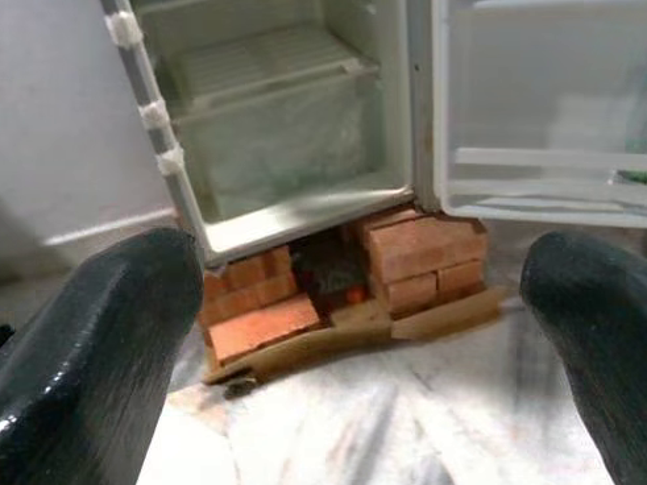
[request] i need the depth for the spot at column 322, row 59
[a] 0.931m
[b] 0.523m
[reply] [a]
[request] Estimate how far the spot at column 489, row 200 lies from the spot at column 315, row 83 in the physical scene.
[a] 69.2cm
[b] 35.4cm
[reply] [b]
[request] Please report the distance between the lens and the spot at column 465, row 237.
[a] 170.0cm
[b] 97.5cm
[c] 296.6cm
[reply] [b]
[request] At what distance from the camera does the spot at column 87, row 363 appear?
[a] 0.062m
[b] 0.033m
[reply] [a]
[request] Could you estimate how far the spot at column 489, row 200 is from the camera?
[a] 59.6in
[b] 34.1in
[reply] [b]
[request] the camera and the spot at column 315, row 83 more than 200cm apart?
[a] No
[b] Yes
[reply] [a]
